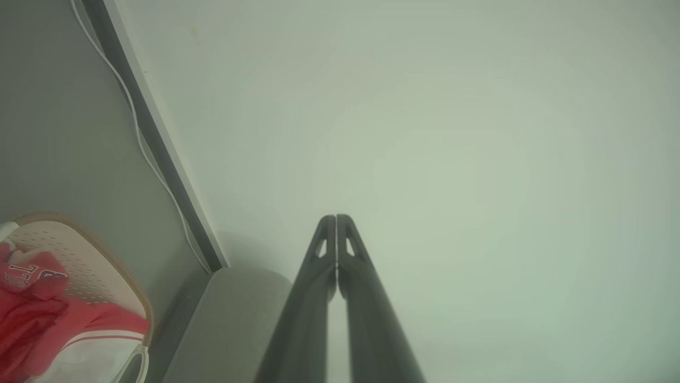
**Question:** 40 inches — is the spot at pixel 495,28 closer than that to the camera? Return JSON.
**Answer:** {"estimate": true}

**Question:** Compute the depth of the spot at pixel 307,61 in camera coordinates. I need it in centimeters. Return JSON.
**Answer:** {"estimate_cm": 53.5}

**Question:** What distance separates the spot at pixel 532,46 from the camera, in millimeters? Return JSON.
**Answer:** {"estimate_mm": 492}

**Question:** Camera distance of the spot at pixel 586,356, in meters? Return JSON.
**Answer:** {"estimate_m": 1.104}

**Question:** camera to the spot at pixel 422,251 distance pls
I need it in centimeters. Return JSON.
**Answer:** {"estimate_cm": 80.6}

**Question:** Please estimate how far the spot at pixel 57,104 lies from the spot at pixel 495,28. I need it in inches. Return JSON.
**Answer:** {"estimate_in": 32.2}

